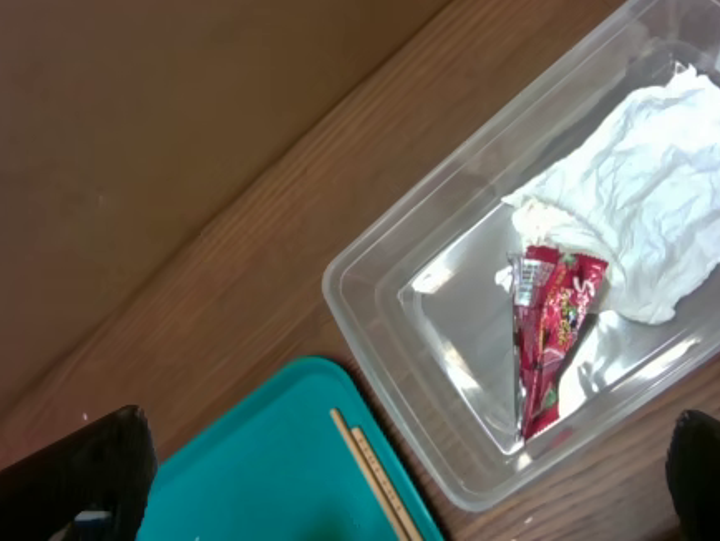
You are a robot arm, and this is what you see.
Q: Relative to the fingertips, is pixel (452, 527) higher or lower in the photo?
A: Pixel (452, 527) is lower in the photo.
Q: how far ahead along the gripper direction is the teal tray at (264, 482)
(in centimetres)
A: 27.6 cm along the approach axis.
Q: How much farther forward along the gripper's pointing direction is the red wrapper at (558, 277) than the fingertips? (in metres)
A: 0.250 m.
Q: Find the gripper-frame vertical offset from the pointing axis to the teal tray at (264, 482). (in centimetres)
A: The up/down offset of the teal tray at (264, 482) from the tool axis, in gripper coordinates, is 32.7 cm down.
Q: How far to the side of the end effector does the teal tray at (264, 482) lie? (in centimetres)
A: For the teal tray at (264, 482): 13.1 cm to the left.
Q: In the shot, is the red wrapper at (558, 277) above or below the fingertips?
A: The red wrapper at (558, 277) appears above the fingertips in the shot.
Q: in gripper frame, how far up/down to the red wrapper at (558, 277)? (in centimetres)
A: The gripper's vertical error to the red wrapper at (558, 277), expressed in its own frame, is 10.4 cm down.
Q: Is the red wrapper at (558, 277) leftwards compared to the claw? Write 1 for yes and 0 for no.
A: 0
